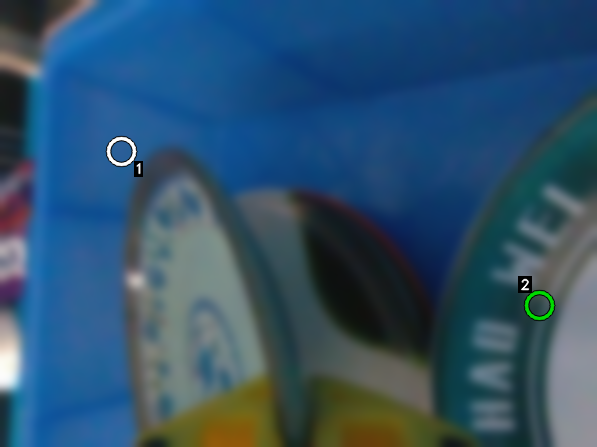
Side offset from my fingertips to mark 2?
Estimate: 6.6 cm to the right.
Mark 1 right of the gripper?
nope
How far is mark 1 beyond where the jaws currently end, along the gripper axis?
About 12.4 cm along the axis.
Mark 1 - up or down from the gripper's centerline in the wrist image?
In the picture, up.
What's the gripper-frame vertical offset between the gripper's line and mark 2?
Mark 2 is 1.0 cm up.
